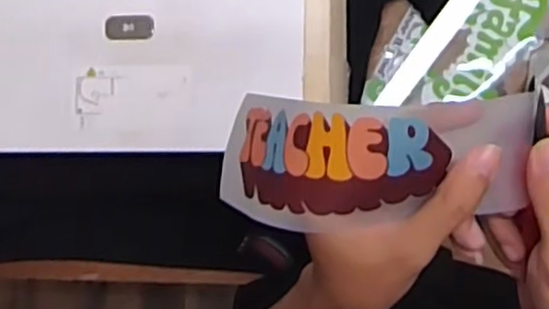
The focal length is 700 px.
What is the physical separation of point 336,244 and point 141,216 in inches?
20.21

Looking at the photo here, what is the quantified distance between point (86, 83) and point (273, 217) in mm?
399

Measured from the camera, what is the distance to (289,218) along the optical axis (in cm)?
33.7

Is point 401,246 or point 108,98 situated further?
point 108,98

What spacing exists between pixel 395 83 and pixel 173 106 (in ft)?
0.893

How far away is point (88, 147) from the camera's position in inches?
27.16

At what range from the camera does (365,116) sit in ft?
1.012

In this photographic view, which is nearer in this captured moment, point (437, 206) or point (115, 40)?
point (437, 206)

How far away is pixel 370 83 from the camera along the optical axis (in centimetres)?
80.9

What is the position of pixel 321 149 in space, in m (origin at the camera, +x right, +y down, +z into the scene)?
(0.022, -0.002, 0.320)

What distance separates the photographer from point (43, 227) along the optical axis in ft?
2.733

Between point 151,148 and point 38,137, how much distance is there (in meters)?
0.109

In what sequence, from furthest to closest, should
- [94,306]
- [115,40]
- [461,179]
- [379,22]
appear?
[94,306] → [379,22] → [115,40] → [461,179]

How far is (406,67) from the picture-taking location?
801 mm

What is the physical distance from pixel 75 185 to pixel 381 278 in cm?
55.9

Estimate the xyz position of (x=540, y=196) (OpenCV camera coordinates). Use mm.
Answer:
(123, 20, 314)

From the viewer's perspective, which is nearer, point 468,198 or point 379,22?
point 468,198

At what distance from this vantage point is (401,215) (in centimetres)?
33.3

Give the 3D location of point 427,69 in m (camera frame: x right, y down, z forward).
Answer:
(0.176, -0.097, 0.790)

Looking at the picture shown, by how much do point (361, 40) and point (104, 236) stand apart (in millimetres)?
372

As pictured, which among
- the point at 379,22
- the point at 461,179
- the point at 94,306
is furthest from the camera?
the point at 94,306

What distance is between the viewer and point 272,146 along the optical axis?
13.63 inches

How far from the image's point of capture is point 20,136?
0.694 metres
